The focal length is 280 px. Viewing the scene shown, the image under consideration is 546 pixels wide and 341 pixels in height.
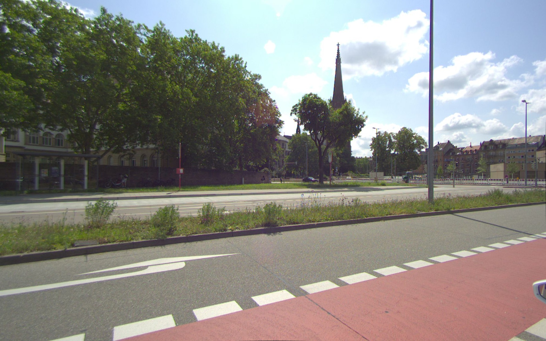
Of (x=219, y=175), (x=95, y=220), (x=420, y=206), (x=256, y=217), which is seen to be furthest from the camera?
(x=219, y=175)

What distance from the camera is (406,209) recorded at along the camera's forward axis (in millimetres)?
9785

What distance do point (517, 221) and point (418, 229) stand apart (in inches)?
165

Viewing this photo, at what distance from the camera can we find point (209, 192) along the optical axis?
1976cm

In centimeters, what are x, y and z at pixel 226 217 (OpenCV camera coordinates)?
(-124, 110, 710)

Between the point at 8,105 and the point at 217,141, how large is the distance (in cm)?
2140

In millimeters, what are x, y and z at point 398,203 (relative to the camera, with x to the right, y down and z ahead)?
(4503, 1082, 10220)

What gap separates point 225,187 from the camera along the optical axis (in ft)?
76.3

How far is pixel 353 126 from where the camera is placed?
33.0m

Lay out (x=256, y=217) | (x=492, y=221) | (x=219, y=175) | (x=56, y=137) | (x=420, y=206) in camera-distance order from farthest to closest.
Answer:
(x=56, y=137) → (x=219, y=175) → (x=420, y=206) → (x=492, y=221) → (x=256, y=217)

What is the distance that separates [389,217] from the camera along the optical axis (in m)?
8.94

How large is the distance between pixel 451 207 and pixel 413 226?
4513 millimetres

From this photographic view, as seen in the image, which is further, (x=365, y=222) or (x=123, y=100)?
(x=123, y=100)

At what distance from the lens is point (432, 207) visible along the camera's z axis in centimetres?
1090

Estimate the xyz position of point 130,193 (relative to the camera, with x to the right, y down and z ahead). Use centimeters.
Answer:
(-907, 128, 1759)

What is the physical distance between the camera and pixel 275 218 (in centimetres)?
766

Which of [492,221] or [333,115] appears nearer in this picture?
[492,221]

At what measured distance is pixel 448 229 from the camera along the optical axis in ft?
24.3

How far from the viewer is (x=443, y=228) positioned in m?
7.45

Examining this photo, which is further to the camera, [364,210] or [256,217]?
[364,210]

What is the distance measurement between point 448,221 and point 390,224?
83.9 inches

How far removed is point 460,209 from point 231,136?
126 feet

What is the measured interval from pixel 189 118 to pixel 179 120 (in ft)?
3.56
